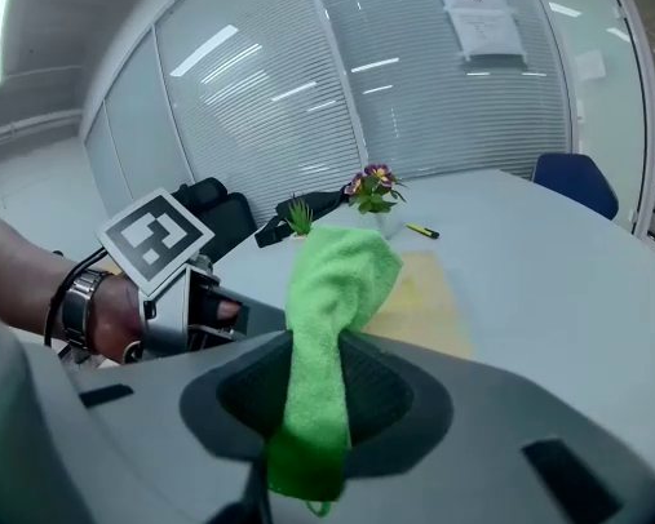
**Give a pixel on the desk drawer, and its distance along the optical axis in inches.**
The camera can't see the desk drawer from here.

**For this image, is the spot at (200, 146) less than 80 inches away from the camera?**
Yep.

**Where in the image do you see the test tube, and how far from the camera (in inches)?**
I can't see the test tube here.

**Find a bright green fleecy cloth and give the pixel.**
(339, 278)

